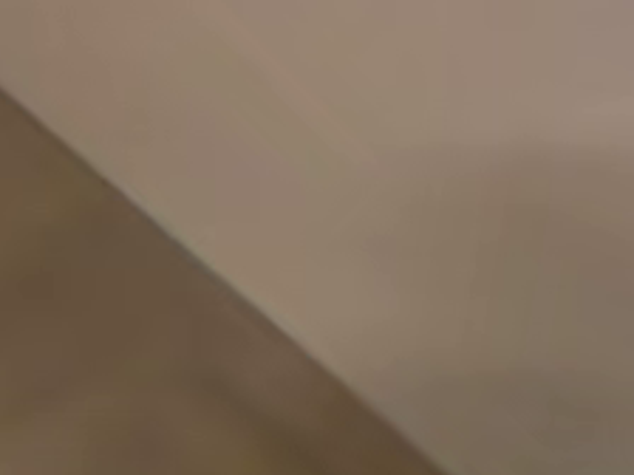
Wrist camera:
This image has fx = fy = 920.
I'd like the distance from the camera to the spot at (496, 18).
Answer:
about 0.248 meters
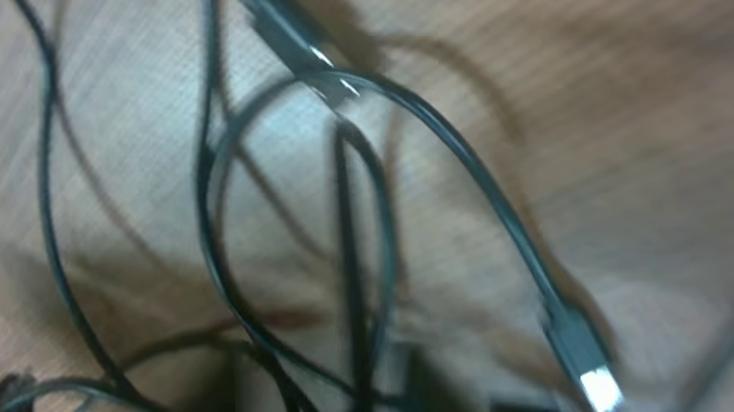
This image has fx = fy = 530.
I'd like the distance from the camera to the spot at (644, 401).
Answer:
about 0.131 meters
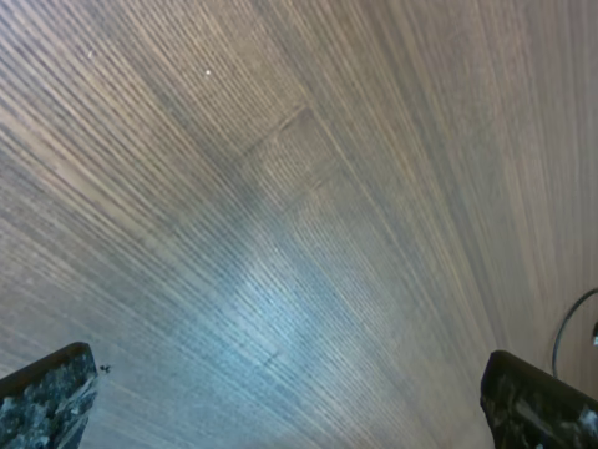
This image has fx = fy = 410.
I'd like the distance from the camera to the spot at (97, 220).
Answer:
about 0.153 meters
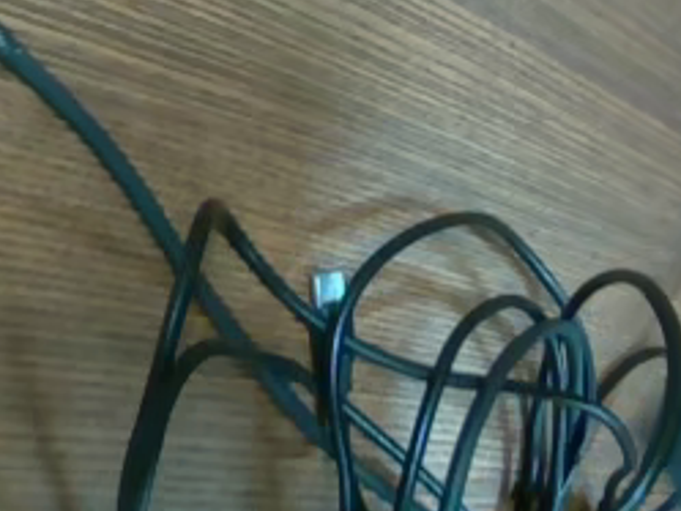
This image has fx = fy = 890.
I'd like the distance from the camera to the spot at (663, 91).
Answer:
about 0.307 meters
